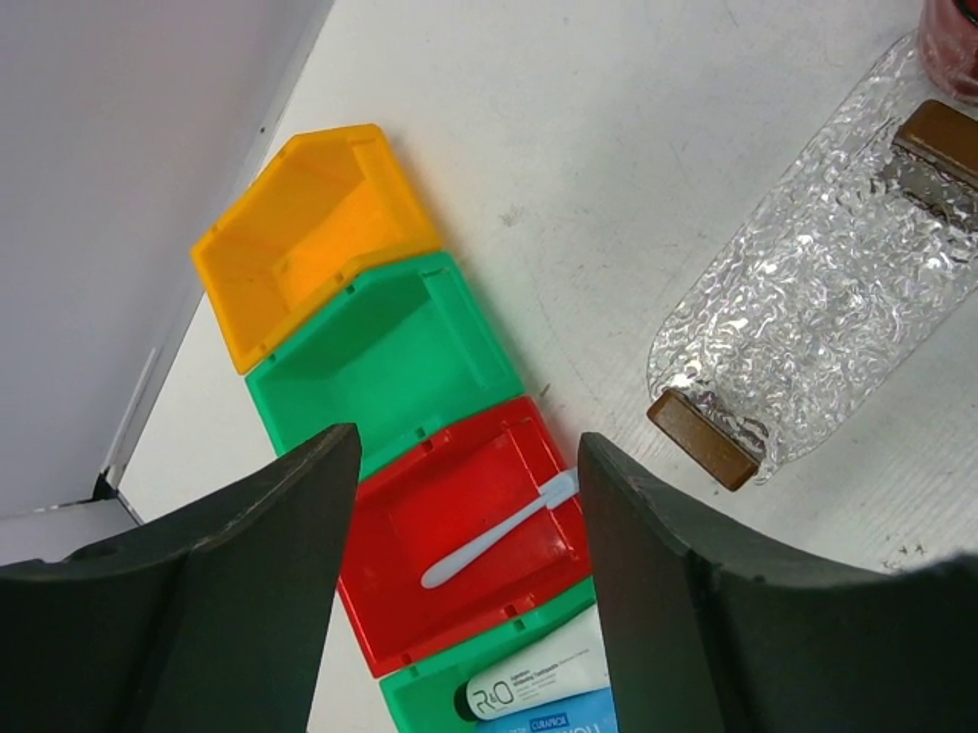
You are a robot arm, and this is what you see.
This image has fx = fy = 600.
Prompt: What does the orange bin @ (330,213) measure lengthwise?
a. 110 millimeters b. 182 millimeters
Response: b

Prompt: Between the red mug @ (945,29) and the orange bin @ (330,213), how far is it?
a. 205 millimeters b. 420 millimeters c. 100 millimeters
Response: b

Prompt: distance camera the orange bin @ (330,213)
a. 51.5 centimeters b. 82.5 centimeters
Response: a

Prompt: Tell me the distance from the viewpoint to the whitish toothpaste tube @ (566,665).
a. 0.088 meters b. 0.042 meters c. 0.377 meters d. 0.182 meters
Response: c

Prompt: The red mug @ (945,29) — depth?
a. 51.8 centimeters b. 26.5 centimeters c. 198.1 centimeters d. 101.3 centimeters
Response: b

